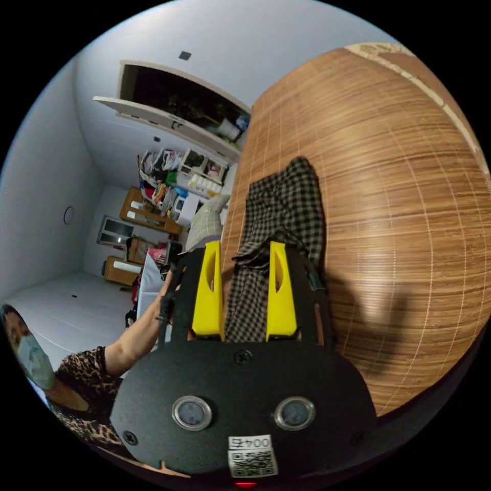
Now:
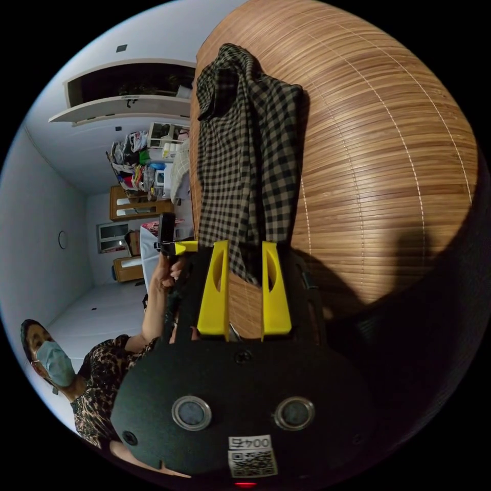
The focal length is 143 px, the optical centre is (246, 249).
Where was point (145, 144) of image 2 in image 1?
[176, 167]
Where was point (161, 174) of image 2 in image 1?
[181, 201]
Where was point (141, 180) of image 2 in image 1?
[161, 200]
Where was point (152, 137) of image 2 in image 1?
[184, 163]
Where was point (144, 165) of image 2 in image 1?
[169, 186]
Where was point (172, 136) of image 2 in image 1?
[203, 169]
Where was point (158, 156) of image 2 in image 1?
[185, 183]
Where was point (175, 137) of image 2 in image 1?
[205, 171]
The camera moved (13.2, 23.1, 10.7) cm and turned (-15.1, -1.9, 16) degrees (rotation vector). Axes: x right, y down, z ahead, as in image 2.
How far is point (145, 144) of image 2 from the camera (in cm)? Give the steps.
Match in image 1: (176, 167)
Lens distortion: too large to triangulate
Estimated depth ≈ 188.7 cm
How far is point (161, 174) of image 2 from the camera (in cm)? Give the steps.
Match in image 1: (181, 201)
Lens distortion: too large to triangulate
Estimated depth ≈ 238.4 cm
